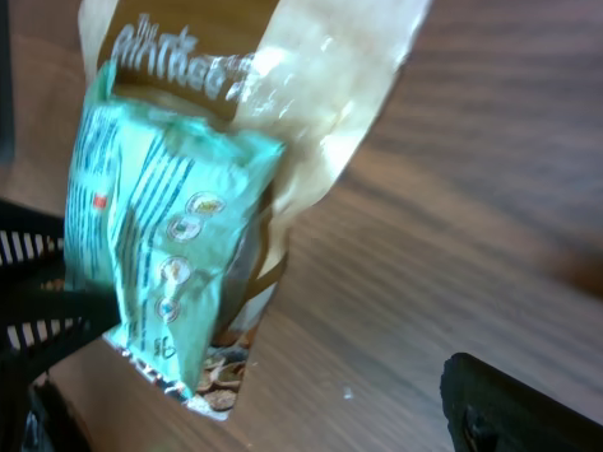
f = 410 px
Is the green packet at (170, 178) on the left or right of the gripper as seen in the photo?
a: right b: left
Answer:
b
Along the gripper's pointing direction, how far is the fingertip plane from the green packet?
a: 1.1 cm b: 2.5 cm c: 5.4 cm
Answer:
c
I'd like to know the vertical offset, gripper frame, from my fingers' line to the green packet.
a: down: 2.8 cm b: up: 2.8 cm
Answer:
b
